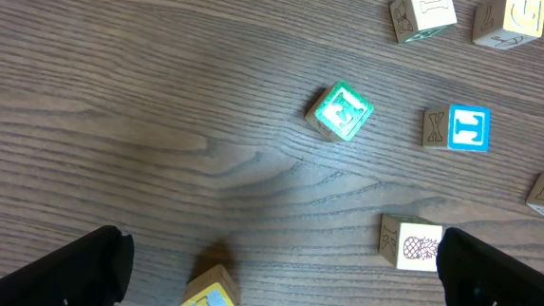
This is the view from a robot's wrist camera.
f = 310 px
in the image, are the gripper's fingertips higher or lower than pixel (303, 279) higher
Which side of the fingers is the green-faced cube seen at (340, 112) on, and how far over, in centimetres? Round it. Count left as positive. -4
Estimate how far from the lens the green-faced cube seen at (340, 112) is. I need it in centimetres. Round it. 20
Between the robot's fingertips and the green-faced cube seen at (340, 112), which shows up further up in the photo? the green-faced cube seen at (340, 112)
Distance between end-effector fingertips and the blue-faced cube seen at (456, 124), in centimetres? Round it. 17
